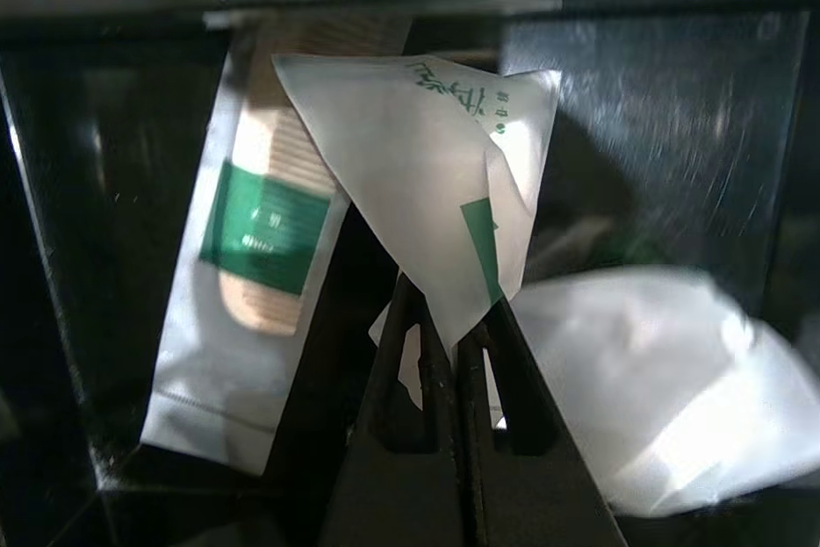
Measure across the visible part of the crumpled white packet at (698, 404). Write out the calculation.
Actual size ≈ 5.5 cm
Opposite edges: (632, 267), (741, 494)
Apparent size = √((741 − 632)² + (494 − 267)²) = 252 px
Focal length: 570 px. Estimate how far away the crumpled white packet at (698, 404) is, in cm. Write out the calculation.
Distance from the camera = focal length × actual size ÷ apparent size = 570 × 5.5 ÷ 252 = 12.4 cm
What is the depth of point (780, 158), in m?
0.132
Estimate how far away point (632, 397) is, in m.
0.127
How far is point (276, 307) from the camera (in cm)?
15.5
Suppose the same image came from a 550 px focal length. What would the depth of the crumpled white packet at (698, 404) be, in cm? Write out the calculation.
Distance from the camera = focal length × actual size ÷ apparent size = 550 × 5.5 ÷ 252 = 12.0 cm
